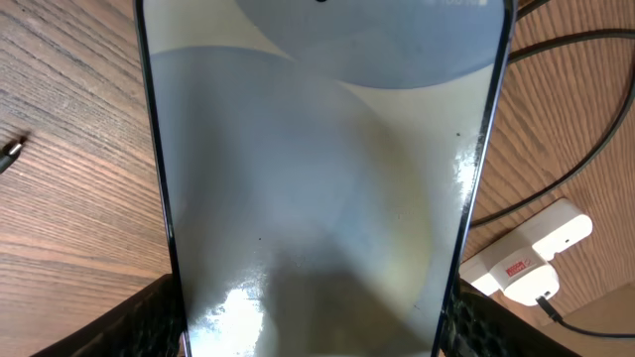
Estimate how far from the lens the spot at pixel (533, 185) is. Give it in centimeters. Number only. 30
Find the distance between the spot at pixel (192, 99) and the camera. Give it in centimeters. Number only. 7
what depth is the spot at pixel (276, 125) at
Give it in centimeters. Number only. 7
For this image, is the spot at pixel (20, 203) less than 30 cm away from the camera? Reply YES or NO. YES
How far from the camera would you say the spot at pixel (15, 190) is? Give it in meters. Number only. 0.18
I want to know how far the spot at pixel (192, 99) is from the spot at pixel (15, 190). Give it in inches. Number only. 7
